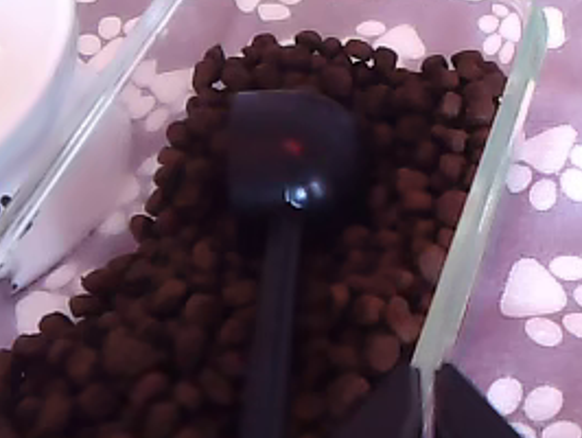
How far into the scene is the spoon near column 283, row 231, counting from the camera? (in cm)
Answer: 25.3 centimetres
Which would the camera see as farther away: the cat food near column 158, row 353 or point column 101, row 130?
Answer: point column 101, row 130
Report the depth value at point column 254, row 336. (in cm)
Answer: 23.5 centimetres
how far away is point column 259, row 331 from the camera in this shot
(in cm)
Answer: 23.3 centimetres
